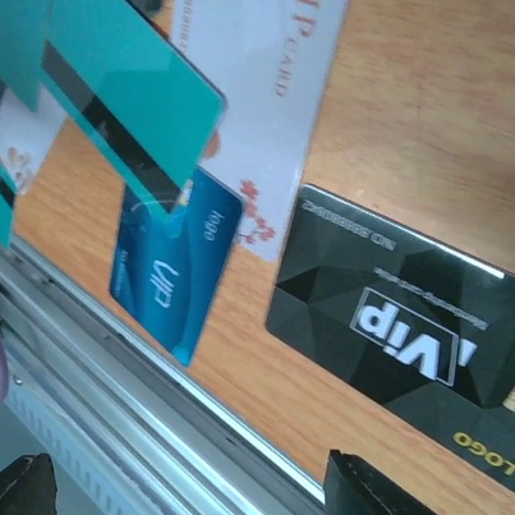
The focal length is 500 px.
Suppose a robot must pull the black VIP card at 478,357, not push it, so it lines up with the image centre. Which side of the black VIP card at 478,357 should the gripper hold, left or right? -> left
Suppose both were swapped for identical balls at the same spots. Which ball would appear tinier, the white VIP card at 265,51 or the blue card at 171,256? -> the blue card
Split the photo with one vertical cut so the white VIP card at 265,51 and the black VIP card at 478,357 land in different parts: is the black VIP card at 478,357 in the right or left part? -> right
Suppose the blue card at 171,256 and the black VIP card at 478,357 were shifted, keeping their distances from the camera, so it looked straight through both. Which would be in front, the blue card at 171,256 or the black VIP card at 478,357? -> the black VIP card
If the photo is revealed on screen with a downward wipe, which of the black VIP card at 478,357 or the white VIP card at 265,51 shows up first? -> the white VIP card
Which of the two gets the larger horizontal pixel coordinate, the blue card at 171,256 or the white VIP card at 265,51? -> the white VIP card
